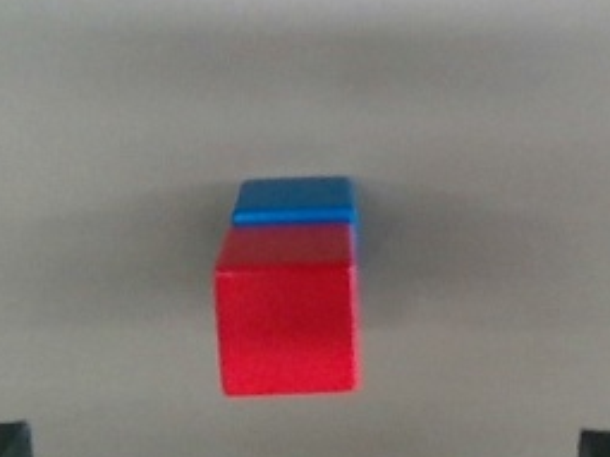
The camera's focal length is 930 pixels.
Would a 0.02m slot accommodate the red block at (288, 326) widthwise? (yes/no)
No
